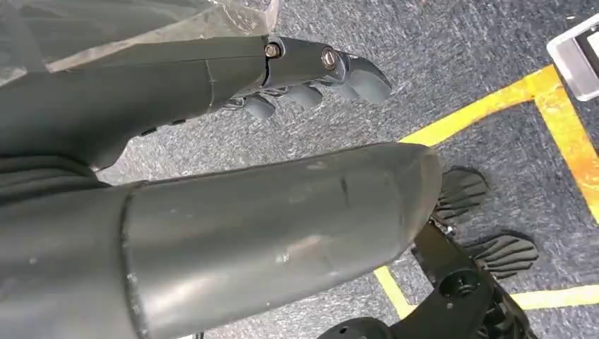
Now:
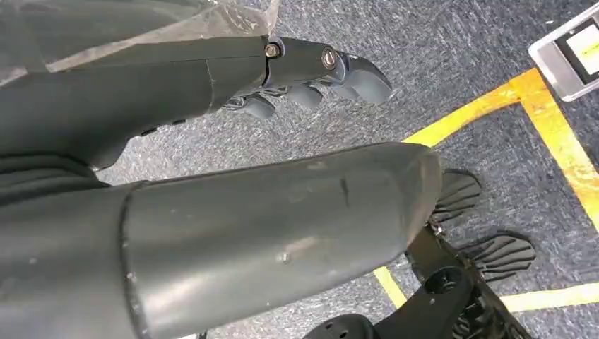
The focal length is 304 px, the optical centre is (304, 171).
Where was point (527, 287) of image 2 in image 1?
[526, 286]
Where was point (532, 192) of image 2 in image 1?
[539, 192]
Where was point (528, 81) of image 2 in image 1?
[544, 78]
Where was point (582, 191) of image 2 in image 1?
[590, 193]
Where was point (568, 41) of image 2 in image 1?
[588, 38]
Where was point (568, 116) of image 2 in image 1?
[582, 116]
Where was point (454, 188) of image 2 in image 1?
[459, 186]
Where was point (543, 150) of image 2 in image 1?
[553, 151]
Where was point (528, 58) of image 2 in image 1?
[546, 55]
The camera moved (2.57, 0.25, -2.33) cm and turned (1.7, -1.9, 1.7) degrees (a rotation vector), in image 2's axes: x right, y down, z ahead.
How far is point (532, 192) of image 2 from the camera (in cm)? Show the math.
In image 1: (539, 192)
Lens distortion: small
Without the rotation = (539, 192) rotated by (-1.7, 1.9, -1.7) degrees = (557, 194)
Parallax in x = 557 - 532 = 25 px
Pixels from centre = 557 - 304 = 253 px
Depth = (focal length × move right - pixels from centre × move ahead) / parallax = (304 × 2.57 - 253 × (-2.33)) / 25 = (781.28 - (-589.49)) / 25 = 1370.77 / 25 = 54.8 cm
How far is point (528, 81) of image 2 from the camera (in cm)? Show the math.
In image 1: (544, 78)
Lens distortion: small
Without the rotation = (544, 78) rotated by (-1.7, 1.9, -1.7) degrees = (556, 78)
Parallax in x = 556 - 528 = 28 px
Pixels from centre = 556 - 304 = 252 px
Depth = (focal length × move right - pixels from centre × move ahead) / parallax = (304 × 2.57 - 252 × (-2.33)) / 28 = (781.28 - (-587.16)) / 28 = 1368.44 / 28 = 48.9 cm
